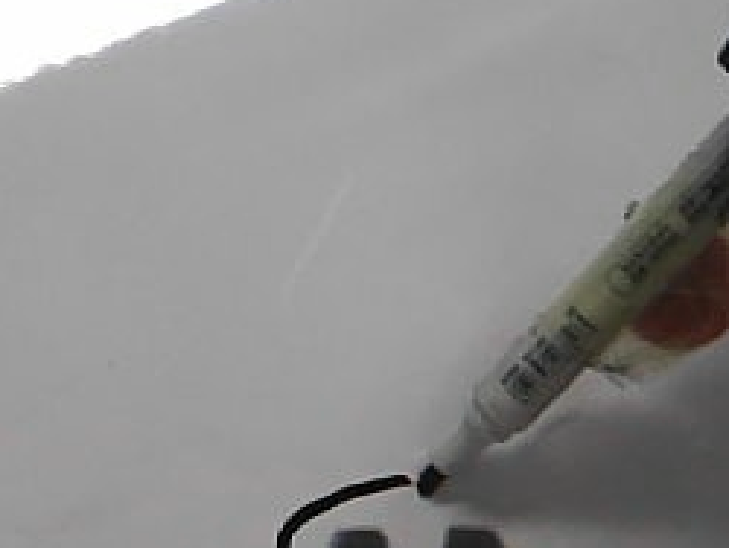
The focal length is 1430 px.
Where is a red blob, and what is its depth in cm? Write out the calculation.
Pixel: (707, 298)
Edge pixels: (677, 280), (728, 331)
Size in pixels = √((728 − 677)² + (331 − 280)²) = 72 px
Real size ≈ 1.4 cm
Distance = focal length × real size / size in pixels = 1430 × 1.4 / 72 = 27.8 cm
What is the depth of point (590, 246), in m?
0.34
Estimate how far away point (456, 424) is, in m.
0.32
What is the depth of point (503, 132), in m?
0.35
